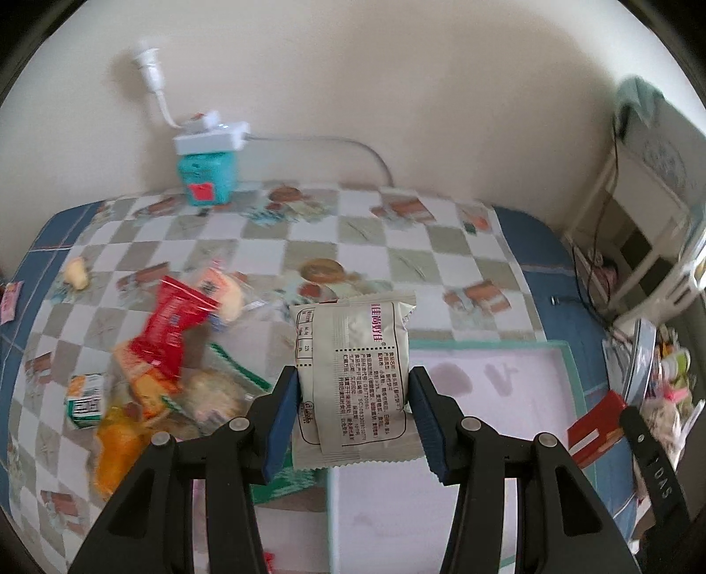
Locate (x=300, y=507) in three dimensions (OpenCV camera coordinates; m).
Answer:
(-0.043, 0.170, 0.176)

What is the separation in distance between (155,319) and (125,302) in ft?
0.454

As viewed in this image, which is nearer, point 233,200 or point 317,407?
point 317,407

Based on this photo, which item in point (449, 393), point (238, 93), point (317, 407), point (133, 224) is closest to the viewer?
point (317, 407)

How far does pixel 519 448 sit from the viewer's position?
0.208 ft

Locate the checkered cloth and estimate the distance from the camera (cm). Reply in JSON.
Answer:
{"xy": [397, 247], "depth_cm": 35.9}

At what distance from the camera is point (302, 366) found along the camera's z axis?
0.116 meters

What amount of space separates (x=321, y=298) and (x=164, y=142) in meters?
0.405

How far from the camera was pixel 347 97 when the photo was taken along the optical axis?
0.315 m

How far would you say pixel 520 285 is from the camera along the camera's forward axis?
0.347m

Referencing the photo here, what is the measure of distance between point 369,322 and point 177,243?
0.342 metres

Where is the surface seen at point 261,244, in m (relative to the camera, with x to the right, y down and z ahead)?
(-0.118, -0.076, 0.335)

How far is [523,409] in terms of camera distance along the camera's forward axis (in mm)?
241

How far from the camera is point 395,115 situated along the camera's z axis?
13.42 inches

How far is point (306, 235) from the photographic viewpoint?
353 mm

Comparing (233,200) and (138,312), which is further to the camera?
(233,200)

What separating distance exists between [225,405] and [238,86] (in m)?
0.417

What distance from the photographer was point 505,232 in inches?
16.58
